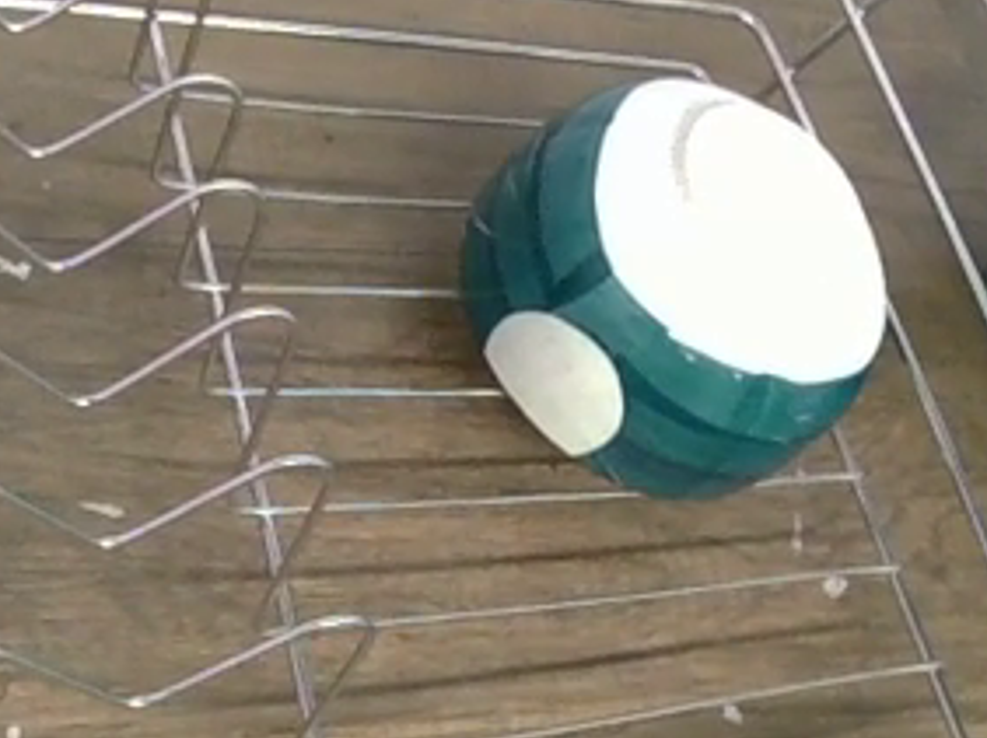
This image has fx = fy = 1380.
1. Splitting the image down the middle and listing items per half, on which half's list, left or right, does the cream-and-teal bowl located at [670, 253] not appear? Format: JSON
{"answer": "left"}
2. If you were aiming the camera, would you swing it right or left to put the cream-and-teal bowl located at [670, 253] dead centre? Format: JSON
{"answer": "right"}
